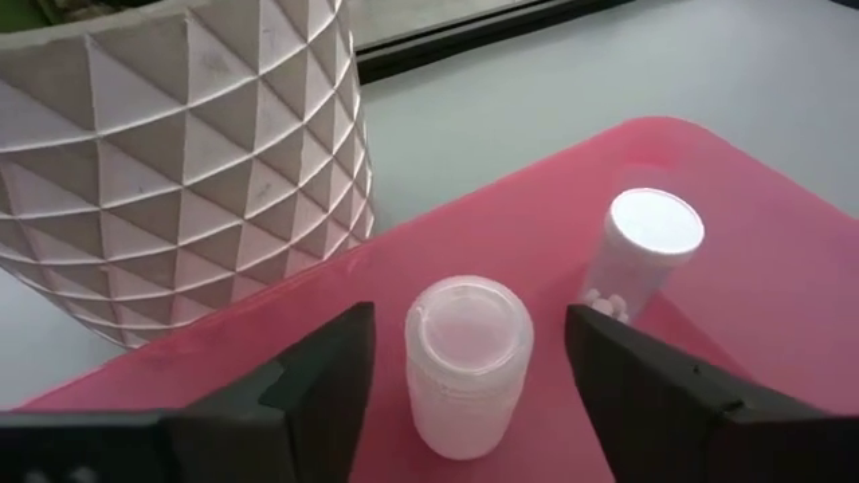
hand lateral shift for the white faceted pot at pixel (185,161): 6.4 cm to the left
